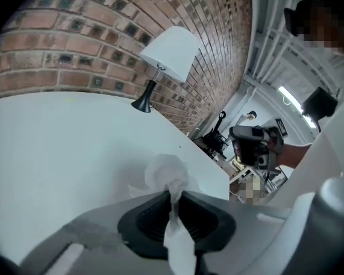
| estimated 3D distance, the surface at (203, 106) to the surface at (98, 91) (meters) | 1.36 |
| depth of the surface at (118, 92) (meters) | 0.38 |
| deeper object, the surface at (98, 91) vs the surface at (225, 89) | surface at (225, 89) |
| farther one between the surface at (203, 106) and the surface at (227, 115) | surface at (227, 115) |
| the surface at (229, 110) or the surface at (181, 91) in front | surface at (181, 91) |
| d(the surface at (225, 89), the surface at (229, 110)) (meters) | 1.36 |
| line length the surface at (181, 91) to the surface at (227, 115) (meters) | 2.62 |
